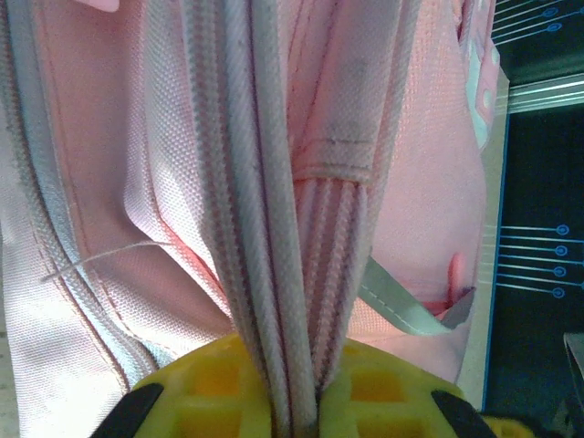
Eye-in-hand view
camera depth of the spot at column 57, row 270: 12 centimetres
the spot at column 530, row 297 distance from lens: 64 centimetres
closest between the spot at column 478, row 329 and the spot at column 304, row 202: The spot at column 304, row 202
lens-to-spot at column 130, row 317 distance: 12 centimetres
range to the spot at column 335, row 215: 7 centimetres
